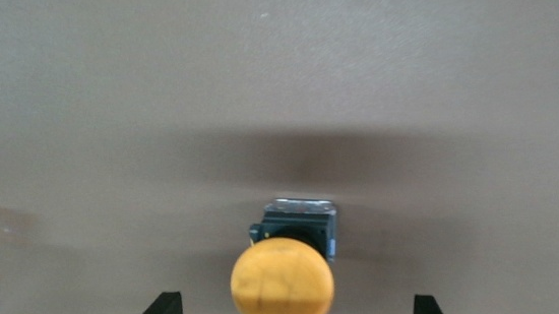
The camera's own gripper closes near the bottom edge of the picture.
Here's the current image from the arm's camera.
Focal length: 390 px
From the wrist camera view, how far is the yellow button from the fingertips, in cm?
2.8 cm
